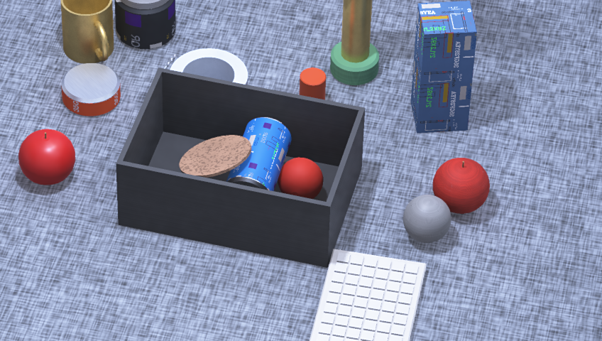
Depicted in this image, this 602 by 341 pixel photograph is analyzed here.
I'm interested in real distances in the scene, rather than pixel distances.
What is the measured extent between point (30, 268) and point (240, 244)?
0.949 feet

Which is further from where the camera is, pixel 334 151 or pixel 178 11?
pixel 178 11

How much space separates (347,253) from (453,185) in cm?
17.7

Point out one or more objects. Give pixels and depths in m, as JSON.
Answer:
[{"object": "mug", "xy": [87, 30], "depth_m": 3.769}, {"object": "can", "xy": [91, 89], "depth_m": 3.726}]

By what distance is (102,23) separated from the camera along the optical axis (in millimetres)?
3772

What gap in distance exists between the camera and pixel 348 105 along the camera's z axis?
3.591 meters

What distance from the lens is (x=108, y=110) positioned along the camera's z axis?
3.736 meters

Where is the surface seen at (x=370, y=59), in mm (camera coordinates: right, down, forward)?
(102, -163, 3786)

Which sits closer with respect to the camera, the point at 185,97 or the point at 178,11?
the point at 185,97

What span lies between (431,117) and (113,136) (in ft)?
1.503

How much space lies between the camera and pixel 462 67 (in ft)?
11.953

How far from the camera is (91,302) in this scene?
3.480m

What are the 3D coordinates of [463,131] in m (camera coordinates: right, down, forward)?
(0.235, -0.056, 3.732)

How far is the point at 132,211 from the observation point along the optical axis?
355.7 cm

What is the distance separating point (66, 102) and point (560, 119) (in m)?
0.718

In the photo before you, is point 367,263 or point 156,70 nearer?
point 367,263

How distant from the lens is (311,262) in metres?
3.536

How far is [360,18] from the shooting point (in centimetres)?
371.9
